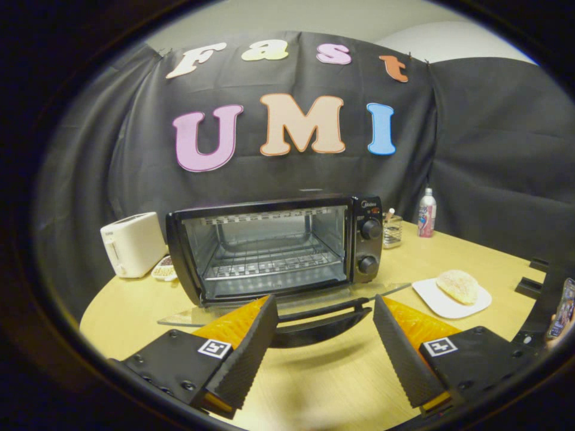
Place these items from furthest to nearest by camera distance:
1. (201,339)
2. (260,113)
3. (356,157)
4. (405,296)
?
(356,157) → (260,113) → (405,296) → (201,339)

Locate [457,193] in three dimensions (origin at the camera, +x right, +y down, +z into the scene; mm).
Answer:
(884, -150, 744)

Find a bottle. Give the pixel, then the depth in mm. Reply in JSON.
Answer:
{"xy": [426, 212], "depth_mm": 550}

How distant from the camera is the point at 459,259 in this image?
0.360 metres

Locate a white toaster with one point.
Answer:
[132,244]

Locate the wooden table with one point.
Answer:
[325, 383]

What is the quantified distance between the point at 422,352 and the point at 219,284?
320 millimetres

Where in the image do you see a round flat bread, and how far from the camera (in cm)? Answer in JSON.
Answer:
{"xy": [457, 286], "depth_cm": 22.7}

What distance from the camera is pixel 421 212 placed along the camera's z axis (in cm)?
56.4

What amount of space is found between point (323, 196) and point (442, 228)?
3.296 feet

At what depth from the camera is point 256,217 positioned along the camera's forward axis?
263 mm

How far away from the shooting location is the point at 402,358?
56 mm

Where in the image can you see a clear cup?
[392,230]

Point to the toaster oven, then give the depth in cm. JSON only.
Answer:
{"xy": [274, 248], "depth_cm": 45.0}

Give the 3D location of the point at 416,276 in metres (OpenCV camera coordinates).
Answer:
(0.284, 0.159, 0.352)

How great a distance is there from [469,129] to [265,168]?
3.444 feet

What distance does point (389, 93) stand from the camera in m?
0.723

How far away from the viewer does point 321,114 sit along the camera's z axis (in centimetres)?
71.3

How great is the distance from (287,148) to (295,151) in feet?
0.123

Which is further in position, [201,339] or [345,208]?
[345,208]

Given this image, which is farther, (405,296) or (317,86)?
(317,86)

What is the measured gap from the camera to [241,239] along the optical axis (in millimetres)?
477

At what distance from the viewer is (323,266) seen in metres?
0.345
